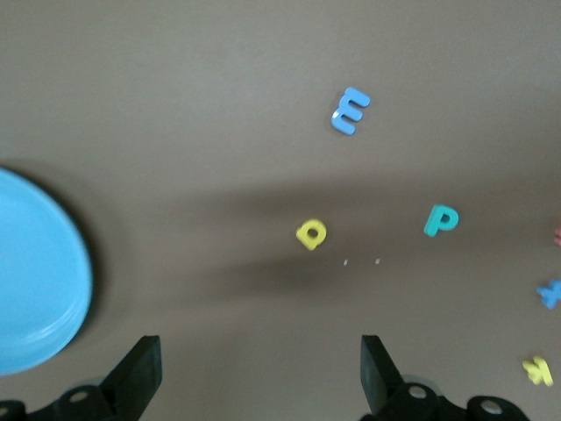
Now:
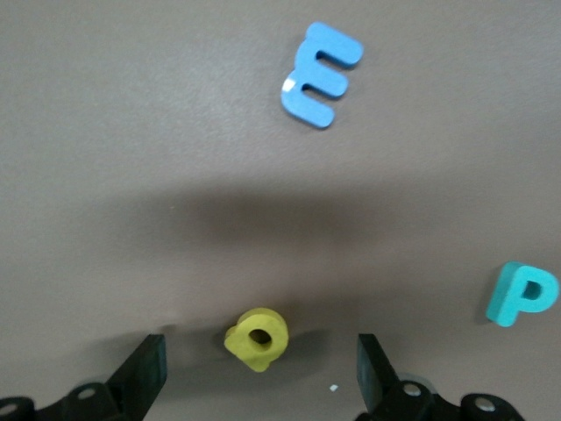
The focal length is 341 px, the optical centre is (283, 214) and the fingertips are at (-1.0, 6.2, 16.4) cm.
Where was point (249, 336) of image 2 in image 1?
[307, 232]
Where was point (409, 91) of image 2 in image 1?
[392, 119]
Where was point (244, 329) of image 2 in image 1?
[305, 228]
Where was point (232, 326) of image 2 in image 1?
[299, 227]
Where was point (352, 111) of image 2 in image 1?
[364, 127]
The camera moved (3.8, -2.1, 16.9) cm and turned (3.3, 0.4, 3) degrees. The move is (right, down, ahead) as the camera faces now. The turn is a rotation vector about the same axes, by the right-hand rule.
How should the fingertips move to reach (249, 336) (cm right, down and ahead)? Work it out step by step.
Same point in image 1: (307, 232)
Lens distortion: small
Corrected for the turn = (307, 232) rotated by (-3.3, -0.4, -3) degrees = (306, 251)
Shift in y = 251 - 336 = -85 px
Pixels from centre = 251 - 214 = 37 px
Depth = (focal length * move down - pixels from centre * move ahead) / shift = (341 * (-2.1) - 37 * 16.9) / (-85) = (-716.1 - 625.3) / (-85) = -1341.4 / (-85) = 15.8 cm
Right of the camera = (x - centre x) * depth / focal length = (249 - 283) * 15.8 / 341 = -1.6 cm
Down from the camera = (y - centre y) * depth / focal length = (336 - 214) * 15.8 / 341 = 5.7 cm
Offset = (right, down, depth) - fingertips = (-1.6, 5.7, 15.8) - (-1.0, 6.2, 16.4) = (-0.6, -0.5, -0.6) cm
Between the fingers? yes
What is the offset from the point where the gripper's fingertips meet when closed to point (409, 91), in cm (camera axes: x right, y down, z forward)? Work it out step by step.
Same point in image 1: (392, 119)
Lens distortion: small
Corrected for the turn = (392, 119) rotated by (-3.3, -0.4, -3) degrees = (383, 135)
Shift in y = 135 - 91 = 44 px
Pixels from centre = 135 - 214 = -79 px
Depth = (focal length * move down - pixels from centre * move ahead) / shift = (341 * (-2.1) - (-79) * 16.9) / 44 = (-716.1 - (-1335.1)) / 44 = 619 / 44 = 14.1 cm
Right of the camera = (x - centre x) * depth / focal length = (409 - 283) * 14.1 / 341 = 5.2 cm
Down from the camera = (y - centre y) * depth / focal length = (91 - 214) * 14.1 / 341 = -5.1 cm
Offset = (right, down, depth) - fingertips = (5.2, -5.1, 14.1) - (-1.0, 6.2, 16.4) = (6.2, -11.3, -2.3) cm
Between the fingers? no
